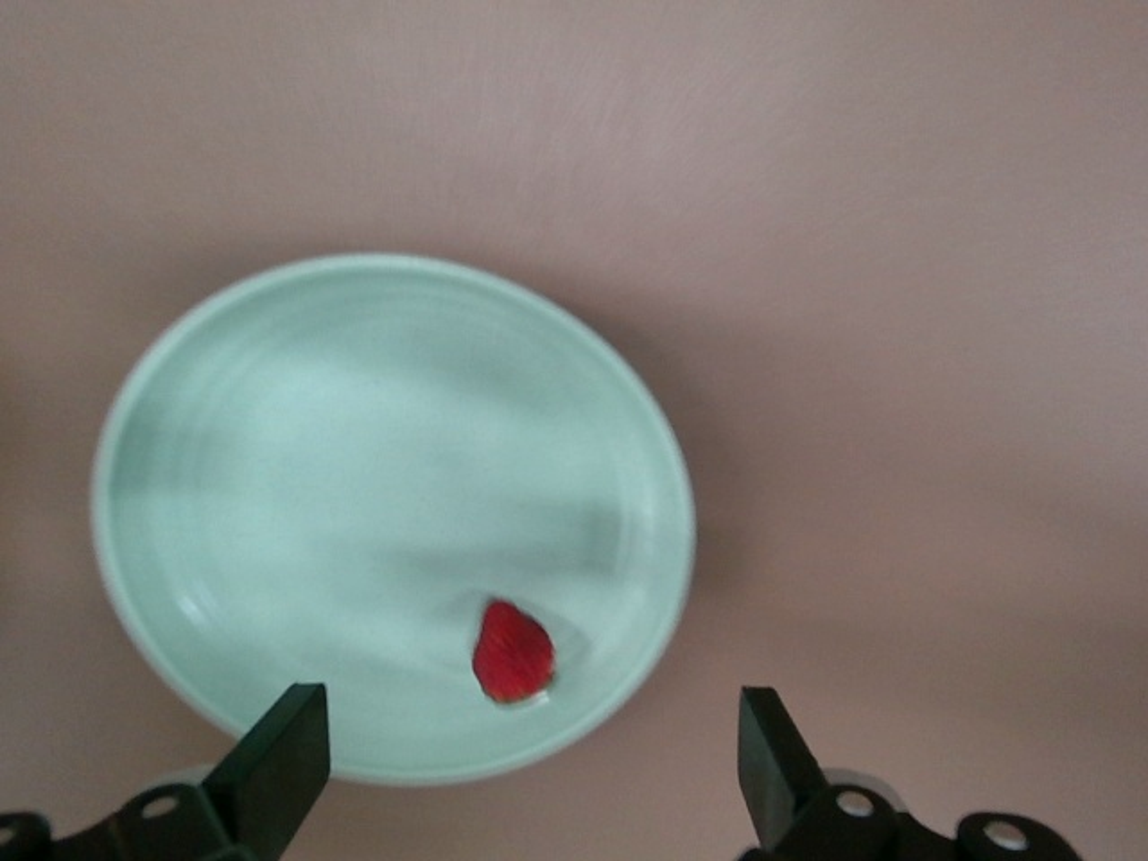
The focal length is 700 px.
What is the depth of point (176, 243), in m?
0.225
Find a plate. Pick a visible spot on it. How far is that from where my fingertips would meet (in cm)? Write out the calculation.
Where the fingertips would meet: at (536, 701), depth ≈ 16.4 cm
Plate: at (323, 465), depth ≈ 24.7 cm
Ahead = object depth - fingertip depth = 24.7 - 16.4 = 8.3 cm
Right of the fingertips ≈ -8.1 cm
Down from the fingertips ≈ -5.3 cm
Distance = √(ahead² + right² + down²) = √(8.3² + (-8.1)² + (-5.3)²) = 12.8 cm
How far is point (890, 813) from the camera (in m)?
0.102
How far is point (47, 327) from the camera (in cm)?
23.2
